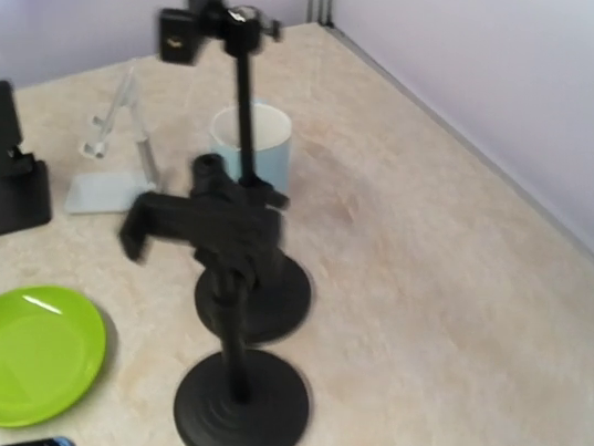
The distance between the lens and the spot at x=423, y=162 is 71.6 cm.
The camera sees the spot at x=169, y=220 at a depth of 25.5 cm.
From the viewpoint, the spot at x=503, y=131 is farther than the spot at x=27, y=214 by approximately 10.8 cm.
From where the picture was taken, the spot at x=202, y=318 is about 52.3 cm away.
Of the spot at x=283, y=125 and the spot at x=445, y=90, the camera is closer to the spot at x=283, y=125.
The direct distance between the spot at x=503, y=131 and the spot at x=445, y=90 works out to 12.4 cm.
